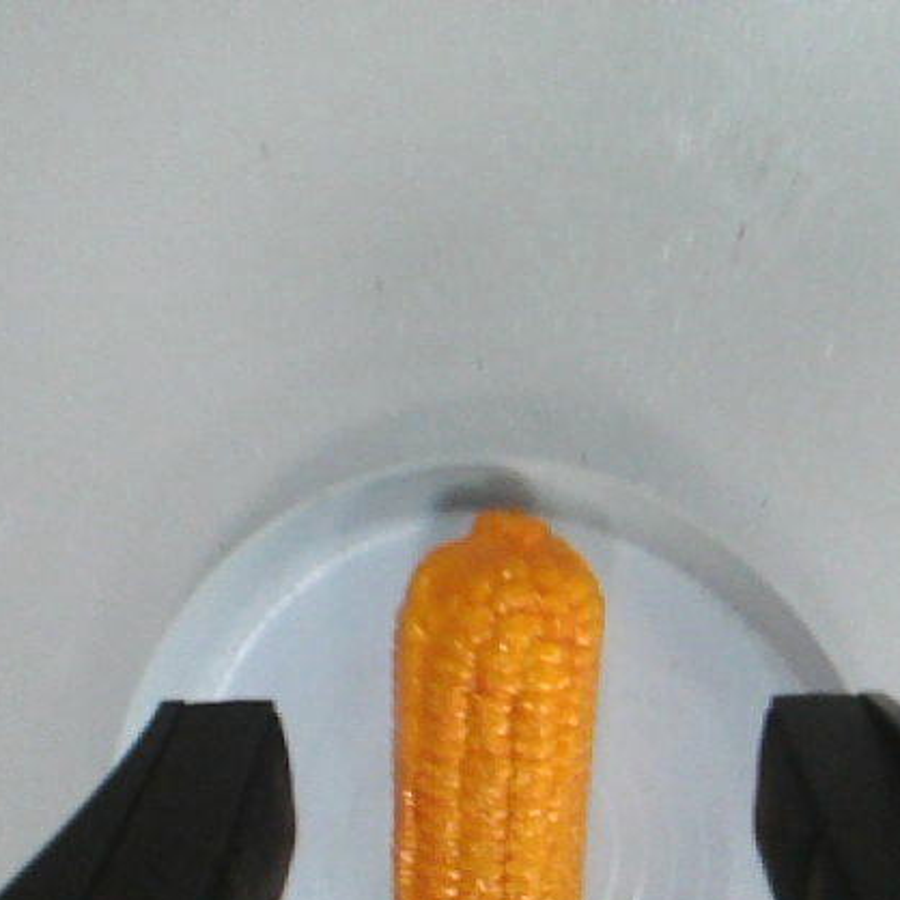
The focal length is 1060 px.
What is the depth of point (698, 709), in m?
0.258
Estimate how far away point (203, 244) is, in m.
0.276
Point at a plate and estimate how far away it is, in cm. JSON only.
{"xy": [287, 625], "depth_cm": 26.4}
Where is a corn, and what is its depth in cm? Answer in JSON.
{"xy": [498, 644], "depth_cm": 21.6}
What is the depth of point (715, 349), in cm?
25.8
